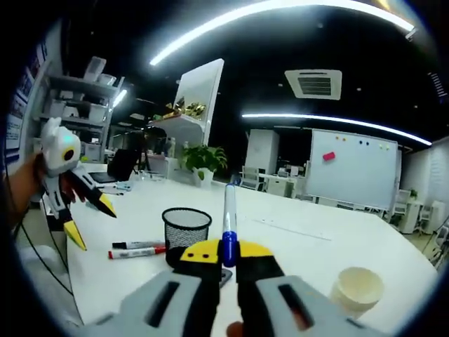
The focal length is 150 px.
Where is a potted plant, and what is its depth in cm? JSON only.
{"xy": [203, 159], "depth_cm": 97.4}
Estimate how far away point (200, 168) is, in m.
1.00
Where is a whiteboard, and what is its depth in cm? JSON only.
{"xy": [337, 177], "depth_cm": 99.8}
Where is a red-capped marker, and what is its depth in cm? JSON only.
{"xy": [145, 252], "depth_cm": 21.7}
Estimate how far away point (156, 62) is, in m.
1.95
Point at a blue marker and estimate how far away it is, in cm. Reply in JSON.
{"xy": [229, 217], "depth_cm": 14.3}
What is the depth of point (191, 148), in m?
1.01
